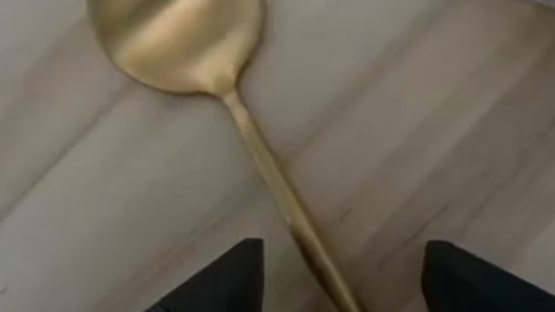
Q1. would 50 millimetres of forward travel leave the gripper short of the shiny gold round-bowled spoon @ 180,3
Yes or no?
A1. no

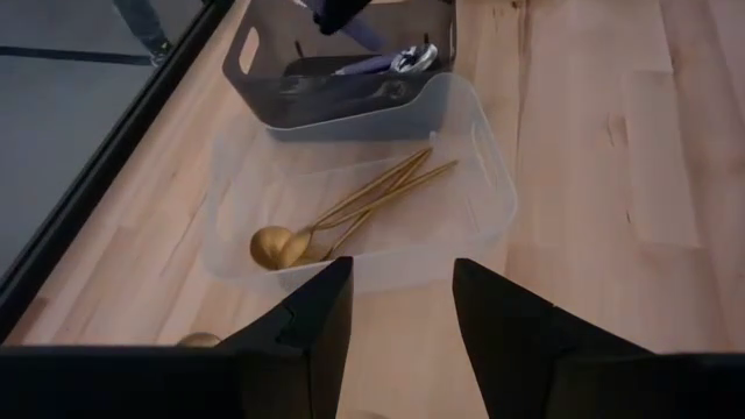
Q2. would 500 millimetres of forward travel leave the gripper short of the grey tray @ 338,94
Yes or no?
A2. no

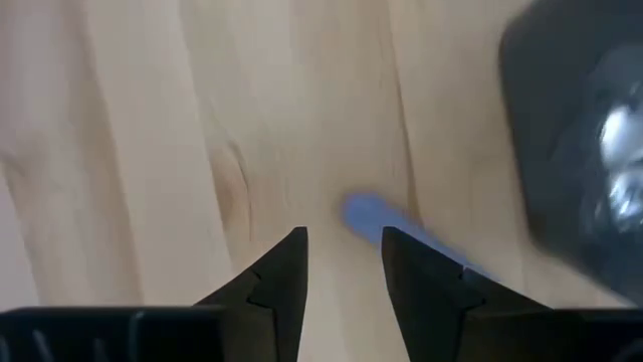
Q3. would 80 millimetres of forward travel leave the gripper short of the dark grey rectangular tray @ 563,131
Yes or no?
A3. no

